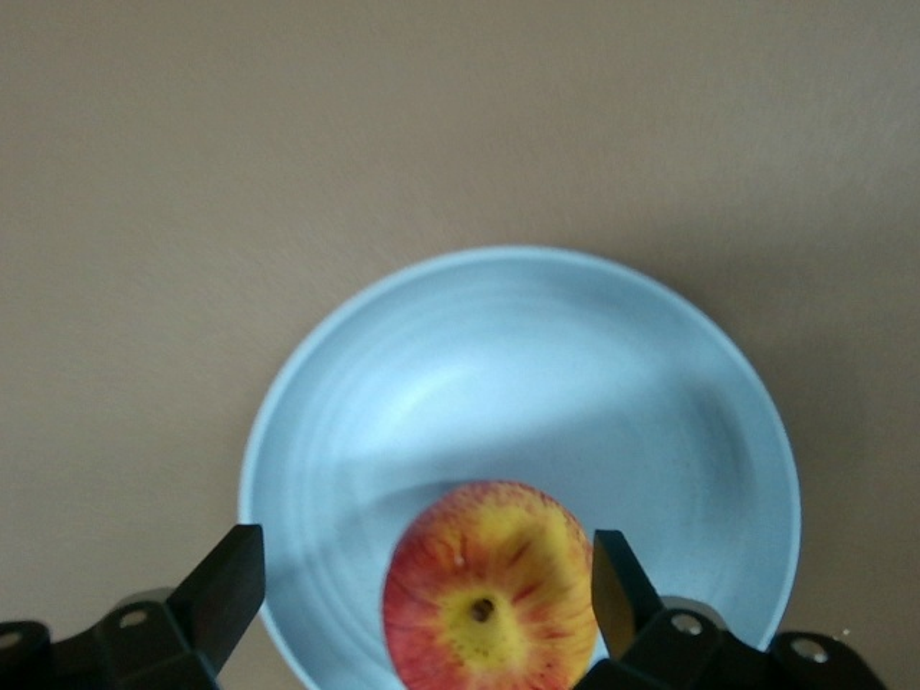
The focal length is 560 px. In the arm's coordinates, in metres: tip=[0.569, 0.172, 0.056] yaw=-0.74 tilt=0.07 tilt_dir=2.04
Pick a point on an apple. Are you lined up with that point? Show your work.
Apple: at (486, 588)
Spot straight below the gripper: (429, 561)
Gap right in the picture: about 0.017 m
Gap up in the picture: about -0.008 m
Picture right, in the arm's axes = (cos(yaw), sin(yaw)) = (cos(-0.74), sin(-0.74)) = (0.738, -0.674)
Picture up, in the arm's axes = (-sin(yaw), cos(yaw)) = (0.674, 0.738)
Move = gap right * picture right + gap up * picture up = 0.017 * (0.738, -0.674) + (-0.008) * (0.674, 0.738) = (0.007, -0.017) m
New position = tip + move = (0.569, 0.172) + (0.007, -0.017) = (0.576, 0.155) m
Length of the move = sqrt(0.007^2 + (-0.017)^2) = 0.018 m
Lined up (within 0.02 m)? 0.018 < 0.02, so yes
